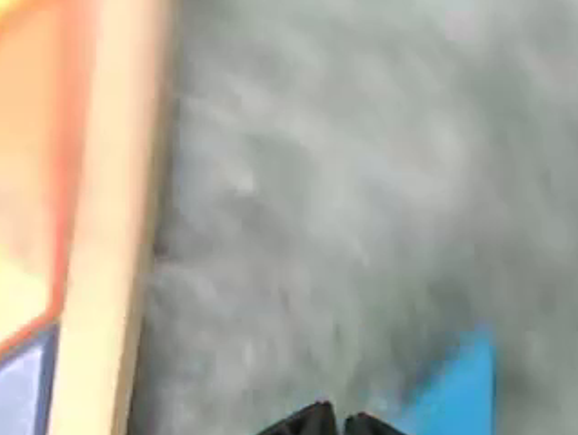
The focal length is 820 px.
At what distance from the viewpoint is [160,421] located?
0.457ft

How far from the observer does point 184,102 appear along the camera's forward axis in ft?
0.436

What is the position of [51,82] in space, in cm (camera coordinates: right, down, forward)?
(-3.4, -1.9, 12.8)

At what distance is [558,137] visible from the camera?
127 millimetres

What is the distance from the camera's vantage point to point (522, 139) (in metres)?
0.128

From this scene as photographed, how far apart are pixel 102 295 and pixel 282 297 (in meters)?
0.028

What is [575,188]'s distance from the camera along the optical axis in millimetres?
128

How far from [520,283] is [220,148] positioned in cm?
5.3

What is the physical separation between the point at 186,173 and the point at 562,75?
0.061 meters

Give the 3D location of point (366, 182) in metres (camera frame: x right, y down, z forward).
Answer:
(0.012, -0.006, 0.131)

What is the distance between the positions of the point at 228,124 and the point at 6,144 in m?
0.032

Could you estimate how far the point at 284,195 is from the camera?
0.133 m

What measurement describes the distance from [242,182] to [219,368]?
0.102 ft

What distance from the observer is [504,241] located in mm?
130

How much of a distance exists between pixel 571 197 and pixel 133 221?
0.069 meters

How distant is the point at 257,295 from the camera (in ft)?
0.444

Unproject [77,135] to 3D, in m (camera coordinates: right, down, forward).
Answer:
(-0.031, -0.012, 0.129)

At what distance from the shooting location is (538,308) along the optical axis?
5.15 inches
